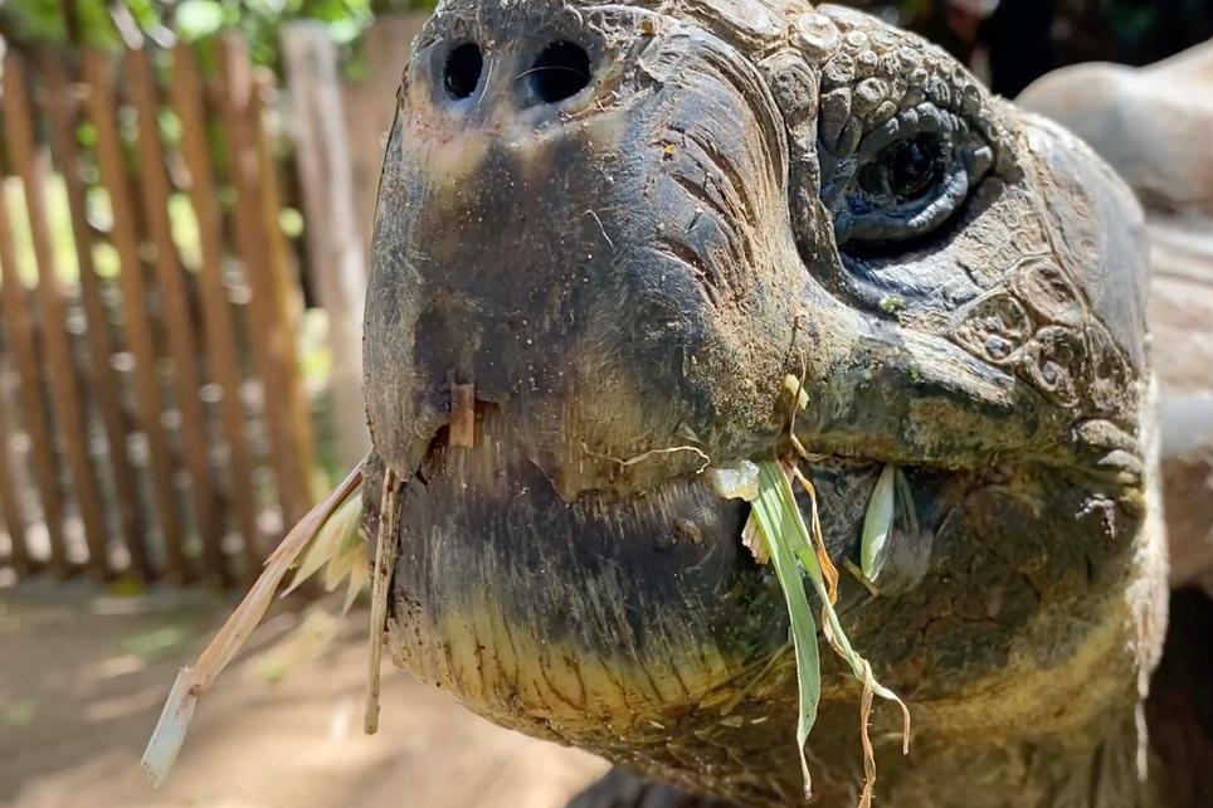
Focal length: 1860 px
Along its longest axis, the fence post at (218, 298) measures one hundred five centimetres.
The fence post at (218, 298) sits three hundred sixty-six centimetres from the camera.
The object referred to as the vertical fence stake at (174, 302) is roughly one hundred five centimetres long.
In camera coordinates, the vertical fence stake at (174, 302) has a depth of three hundred seventy-two centimetres.
